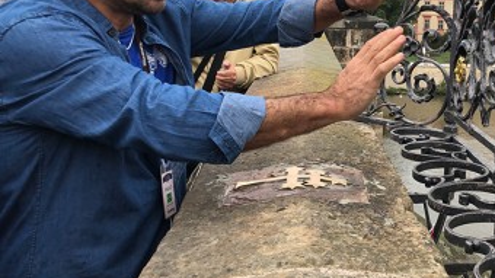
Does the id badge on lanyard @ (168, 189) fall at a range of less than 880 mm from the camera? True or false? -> false
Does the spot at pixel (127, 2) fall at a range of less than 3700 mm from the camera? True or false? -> true
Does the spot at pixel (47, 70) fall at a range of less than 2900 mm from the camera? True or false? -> true
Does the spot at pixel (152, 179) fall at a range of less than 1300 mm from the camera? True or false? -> false
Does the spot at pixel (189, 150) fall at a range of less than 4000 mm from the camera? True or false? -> true
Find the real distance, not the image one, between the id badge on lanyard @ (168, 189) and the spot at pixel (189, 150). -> 0.255 m or so.
